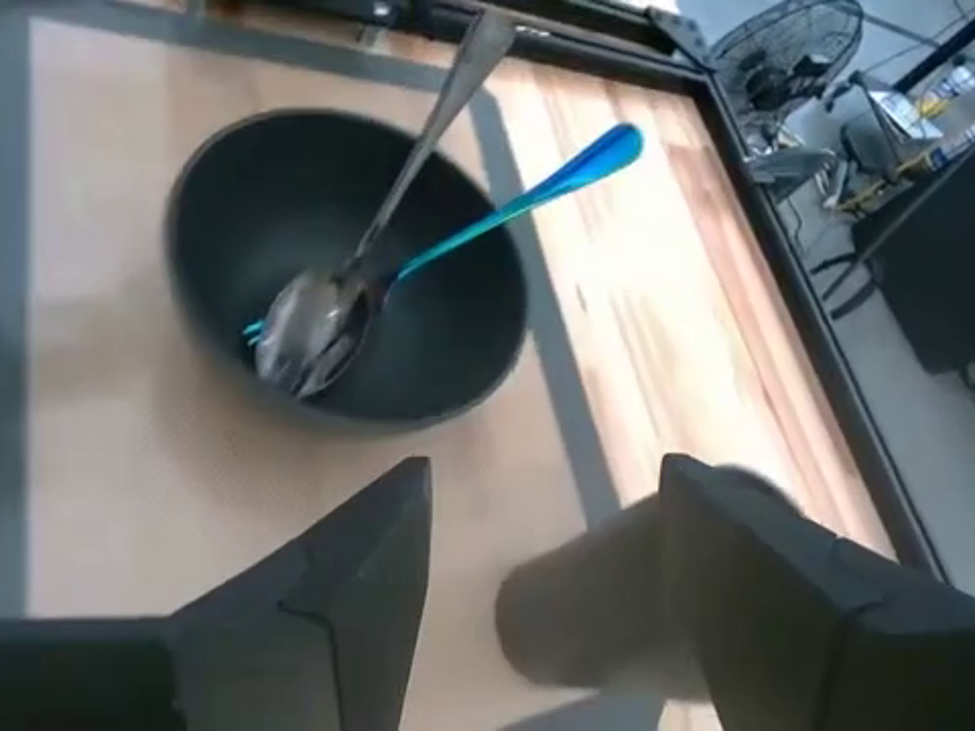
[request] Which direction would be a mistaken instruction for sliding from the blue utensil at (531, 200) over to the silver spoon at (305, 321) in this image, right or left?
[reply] right
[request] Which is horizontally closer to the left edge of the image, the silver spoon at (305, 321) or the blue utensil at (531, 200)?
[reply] the silver spoon
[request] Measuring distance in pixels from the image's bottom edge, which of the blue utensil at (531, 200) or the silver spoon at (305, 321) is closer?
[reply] the silver spoon
